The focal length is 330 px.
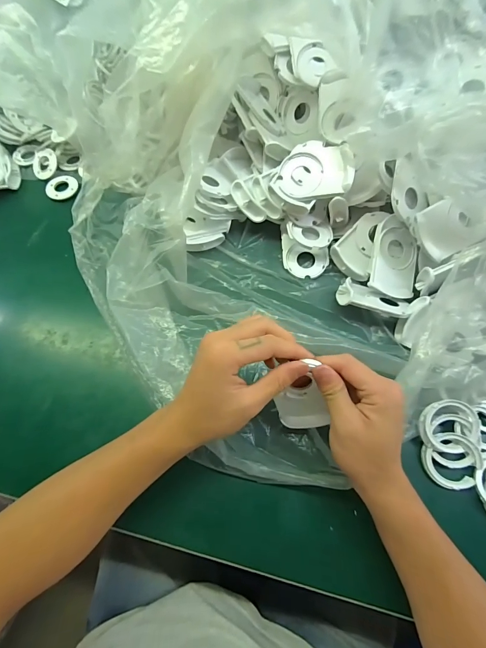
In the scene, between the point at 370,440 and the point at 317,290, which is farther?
the point at 317,290

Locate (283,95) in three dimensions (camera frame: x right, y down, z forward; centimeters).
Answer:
(5.3, -30.0, 43.0)

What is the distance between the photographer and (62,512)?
25.2 cm

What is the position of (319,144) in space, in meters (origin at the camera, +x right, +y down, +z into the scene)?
(0.089, -0.210, 0.382)

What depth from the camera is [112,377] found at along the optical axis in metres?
0.365

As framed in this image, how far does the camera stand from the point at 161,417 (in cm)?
28.0

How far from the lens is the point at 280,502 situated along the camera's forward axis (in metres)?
0.319

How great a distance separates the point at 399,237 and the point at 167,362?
0.310m

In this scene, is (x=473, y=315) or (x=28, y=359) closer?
(x=473, y=315)

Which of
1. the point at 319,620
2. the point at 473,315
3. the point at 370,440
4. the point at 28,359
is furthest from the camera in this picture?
the point at 319,620

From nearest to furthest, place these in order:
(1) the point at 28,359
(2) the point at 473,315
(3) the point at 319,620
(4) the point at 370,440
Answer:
(4) the point at 370,440 → (2) the point at 473,315 → (1) the point at 28,359 → (3) the point at 319,620

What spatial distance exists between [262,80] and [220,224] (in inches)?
7.88

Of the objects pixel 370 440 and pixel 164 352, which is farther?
pixel 164 352

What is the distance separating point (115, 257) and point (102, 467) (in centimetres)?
21.5

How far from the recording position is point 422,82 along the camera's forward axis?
0.365m

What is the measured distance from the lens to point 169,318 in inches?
15.06

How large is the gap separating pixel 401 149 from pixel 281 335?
252mm

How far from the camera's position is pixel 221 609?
40.5 centimetres

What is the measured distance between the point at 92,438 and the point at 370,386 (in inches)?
10.99

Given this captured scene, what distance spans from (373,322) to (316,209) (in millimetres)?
159

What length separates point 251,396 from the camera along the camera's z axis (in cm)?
25.5

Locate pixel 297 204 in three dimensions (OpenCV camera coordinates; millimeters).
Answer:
(64, -140, 384)

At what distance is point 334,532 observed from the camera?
0.306 meters
